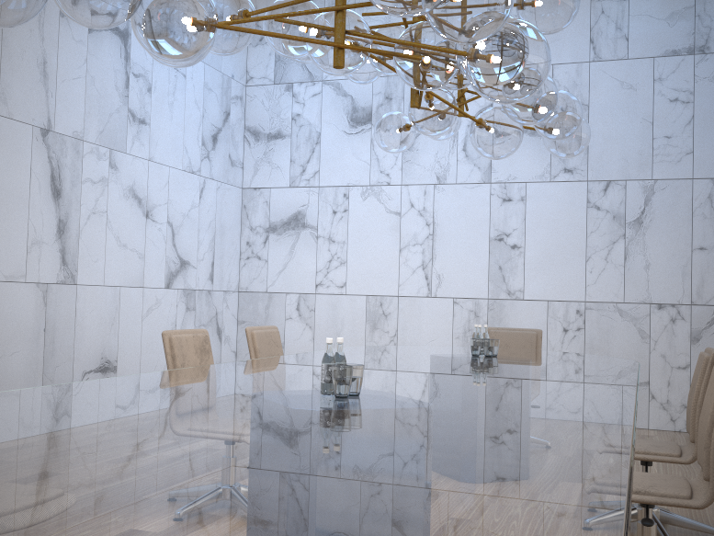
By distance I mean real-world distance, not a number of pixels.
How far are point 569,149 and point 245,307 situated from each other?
222 inches

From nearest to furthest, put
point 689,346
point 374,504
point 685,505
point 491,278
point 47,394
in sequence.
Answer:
point 374,504, point 47,394, point 685,505, point 689,346, point 491,278

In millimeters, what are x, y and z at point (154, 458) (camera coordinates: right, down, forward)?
(-443, 416, 1773)

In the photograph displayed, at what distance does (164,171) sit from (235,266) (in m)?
1.83

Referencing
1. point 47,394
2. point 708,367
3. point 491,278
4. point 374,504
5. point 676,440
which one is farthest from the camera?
point 491,278

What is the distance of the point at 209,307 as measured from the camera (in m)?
9.11

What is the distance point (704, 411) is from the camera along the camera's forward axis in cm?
358

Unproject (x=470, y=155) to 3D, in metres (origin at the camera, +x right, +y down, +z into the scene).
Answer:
(1.24, -1.22, 8.93)

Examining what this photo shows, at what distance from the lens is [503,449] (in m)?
2.04

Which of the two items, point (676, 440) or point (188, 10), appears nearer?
point (188, 10)

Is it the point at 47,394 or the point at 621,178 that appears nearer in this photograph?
the point at 47,394

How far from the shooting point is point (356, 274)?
30.5 ft

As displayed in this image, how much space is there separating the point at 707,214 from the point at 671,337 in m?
1.26

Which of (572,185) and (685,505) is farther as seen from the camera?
(572,185)

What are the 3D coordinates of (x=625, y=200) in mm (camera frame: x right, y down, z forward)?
(2732, -684, 8384)

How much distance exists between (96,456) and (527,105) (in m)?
2.93

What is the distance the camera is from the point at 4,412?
2352 millimetres

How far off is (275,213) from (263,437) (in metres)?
7.69

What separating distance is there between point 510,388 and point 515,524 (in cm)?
223

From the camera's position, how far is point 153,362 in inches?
318

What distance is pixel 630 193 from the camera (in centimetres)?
837

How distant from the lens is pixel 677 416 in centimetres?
813

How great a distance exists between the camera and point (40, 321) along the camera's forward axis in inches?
257
